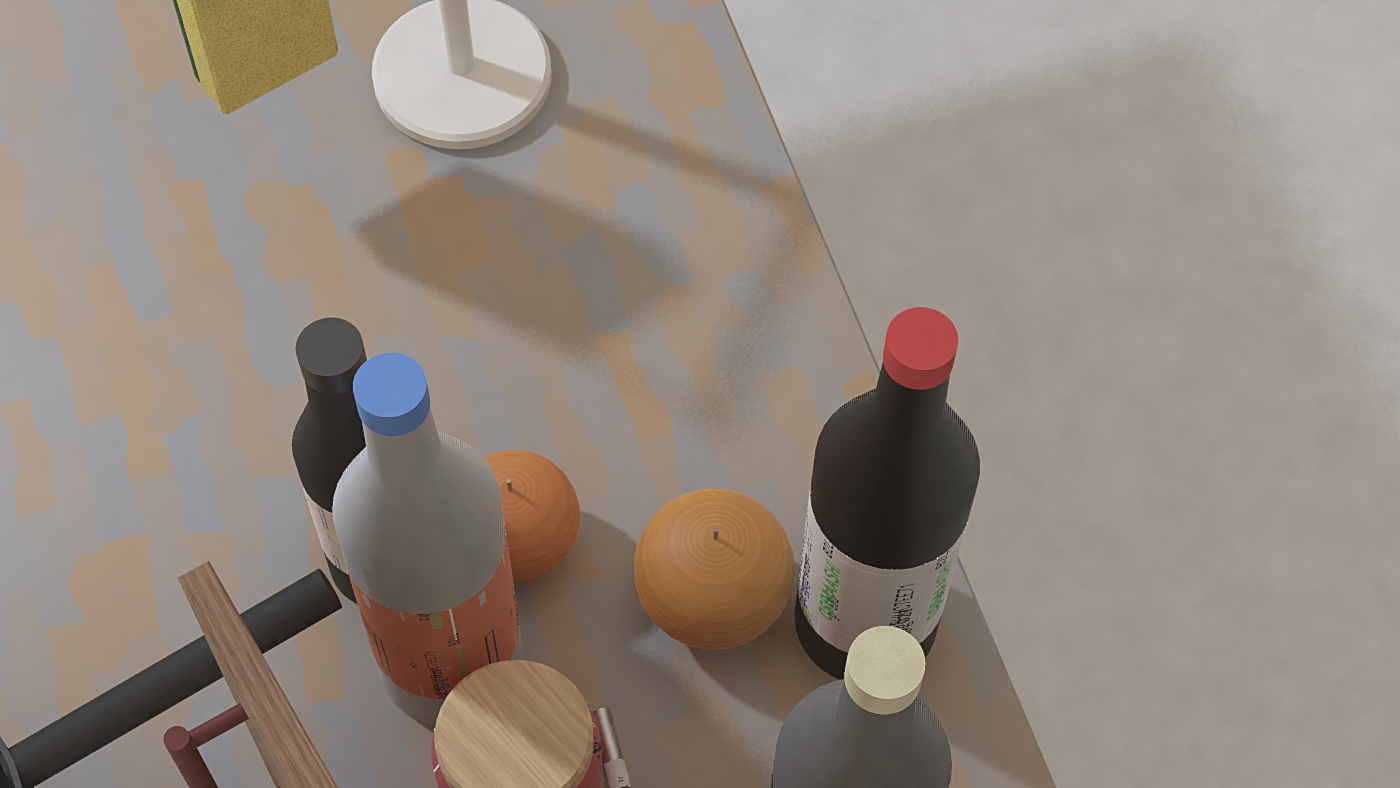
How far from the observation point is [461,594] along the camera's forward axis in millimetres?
1042

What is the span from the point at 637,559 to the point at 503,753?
5.67 inches

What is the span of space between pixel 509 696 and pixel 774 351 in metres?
0.295

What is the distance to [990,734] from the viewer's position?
1182 millimetres

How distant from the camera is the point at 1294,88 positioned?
2359 mm

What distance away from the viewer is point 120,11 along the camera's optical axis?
1393mm

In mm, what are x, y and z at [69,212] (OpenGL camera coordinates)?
(-365, 105, -1324)

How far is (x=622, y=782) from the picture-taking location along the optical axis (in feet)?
3.793

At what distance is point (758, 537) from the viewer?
1.154m

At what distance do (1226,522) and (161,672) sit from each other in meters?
1.285

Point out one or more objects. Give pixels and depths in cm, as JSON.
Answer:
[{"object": "bottle", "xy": [423, 543], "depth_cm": 100.2}]

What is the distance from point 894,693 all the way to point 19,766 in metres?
0.443

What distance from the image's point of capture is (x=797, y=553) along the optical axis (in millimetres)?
1229

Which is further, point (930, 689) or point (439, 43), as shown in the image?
point (439, 43)

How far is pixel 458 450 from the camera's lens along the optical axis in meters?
1.011

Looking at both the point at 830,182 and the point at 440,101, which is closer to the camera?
the point at 440,101

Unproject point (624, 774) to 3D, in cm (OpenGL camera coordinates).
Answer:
(-3.8, -19.3, -115.9)

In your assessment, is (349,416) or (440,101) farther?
(440,101)
